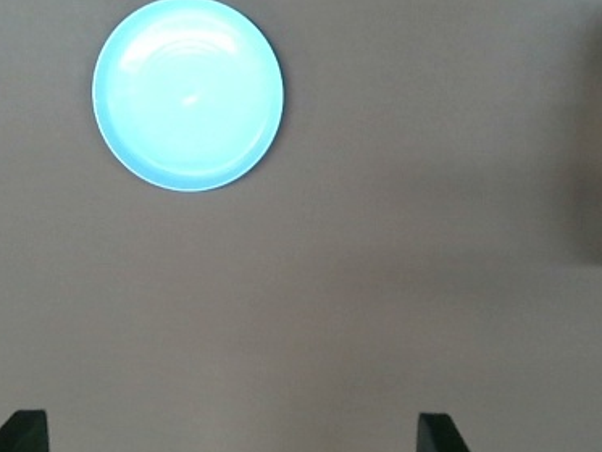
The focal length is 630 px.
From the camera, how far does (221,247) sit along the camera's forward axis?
0.65m

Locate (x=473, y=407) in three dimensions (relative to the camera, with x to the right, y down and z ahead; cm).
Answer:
(18.6, 19.6, 68.7)

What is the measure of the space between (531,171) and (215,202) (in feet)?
1.05

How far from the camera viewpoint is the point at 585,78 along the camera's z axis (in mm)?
613

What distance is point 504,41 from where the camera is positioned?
605mm

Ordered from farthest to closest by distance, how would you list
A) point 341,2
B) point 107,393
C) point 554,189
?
point 107,393 → point 554,189 → point 341,2

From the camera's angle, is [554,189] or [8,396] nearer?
[554,189]

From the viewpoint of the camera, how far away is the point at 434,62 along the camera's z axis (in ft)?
2.00

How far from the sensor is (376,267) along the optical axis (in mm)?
653

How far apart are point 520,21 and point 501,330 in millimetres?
312

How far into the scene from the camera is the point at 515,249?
2.131 ft

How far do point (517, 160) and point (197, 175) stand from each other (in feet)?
1.04

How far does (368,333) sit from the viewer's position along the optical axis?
66.8cm

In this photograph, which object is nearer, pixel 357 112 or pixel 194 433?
pixel 357 112

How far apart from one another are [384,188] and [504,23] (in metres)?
0.19

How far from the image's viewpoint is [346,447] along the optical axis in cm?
69.8

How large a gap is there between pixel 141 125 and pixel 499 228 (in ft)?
1.23

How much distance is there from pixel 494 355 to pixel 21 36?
0.58m

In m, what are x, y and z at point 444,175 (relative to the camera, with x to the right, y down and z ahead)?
(0.143, -0.051, 0.633)

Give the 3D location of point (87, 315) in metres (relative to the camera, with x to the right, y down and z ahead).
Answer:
(-0.229, 0.096, 0.663)

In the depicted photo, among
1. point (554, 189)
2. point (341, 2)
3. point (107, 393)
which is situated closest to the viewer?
point (341, 2)

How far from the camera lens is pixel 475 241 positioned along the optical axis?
0.65 metres
